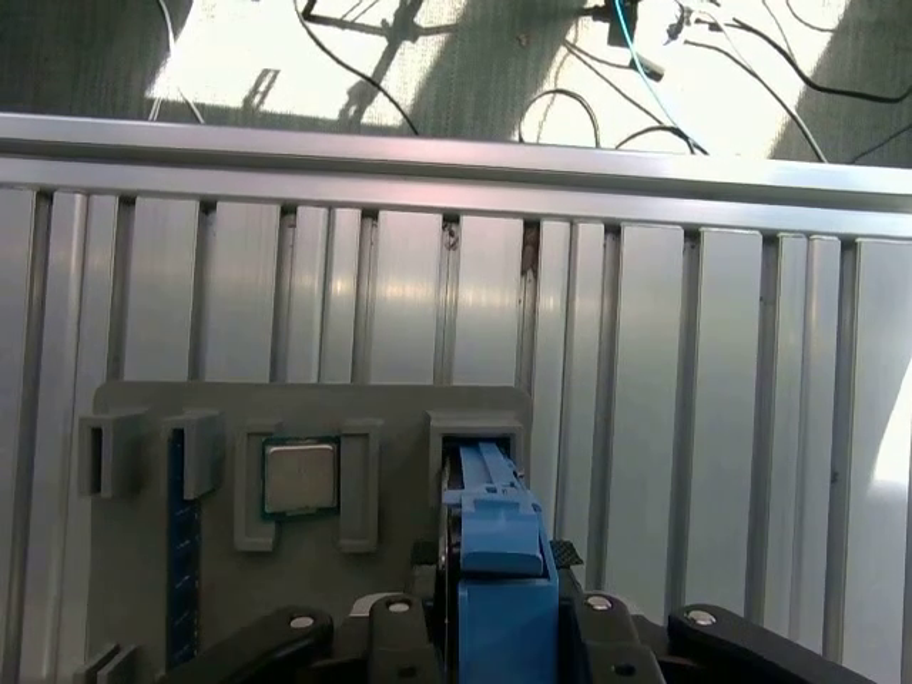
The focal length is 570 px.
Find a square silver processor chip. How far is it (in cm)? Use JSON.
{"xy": [299, 469], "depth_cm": 25.5}
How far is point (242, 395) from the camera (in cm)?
26.5
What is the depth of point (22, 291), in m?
0.273
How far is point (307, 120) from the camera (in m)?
1.131
